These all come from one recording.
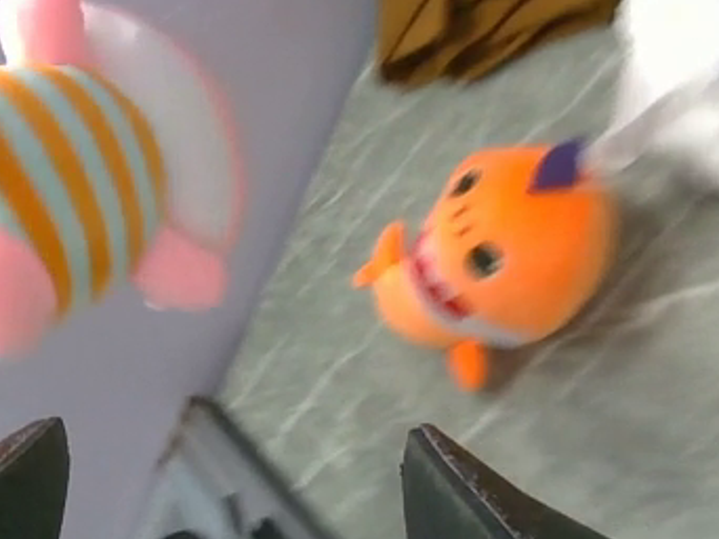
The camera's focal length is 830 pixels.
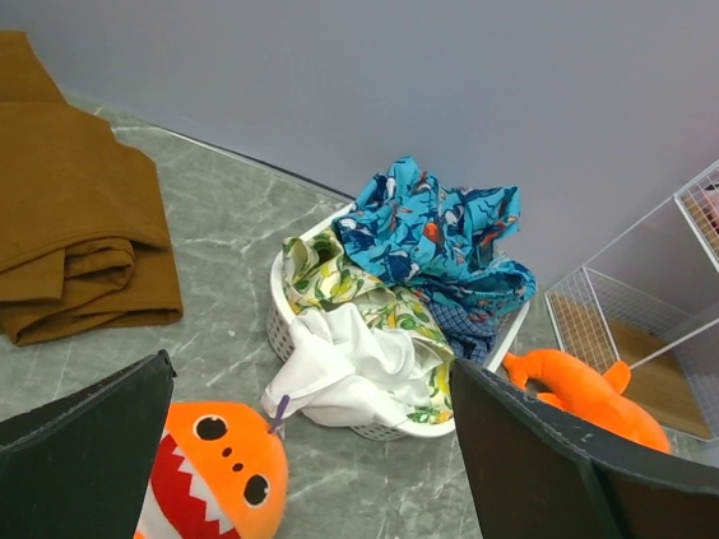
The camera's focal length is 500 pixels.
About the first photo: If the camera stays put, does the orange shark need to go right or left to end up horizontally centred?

left

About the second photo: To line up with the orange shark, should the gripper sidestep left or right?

left

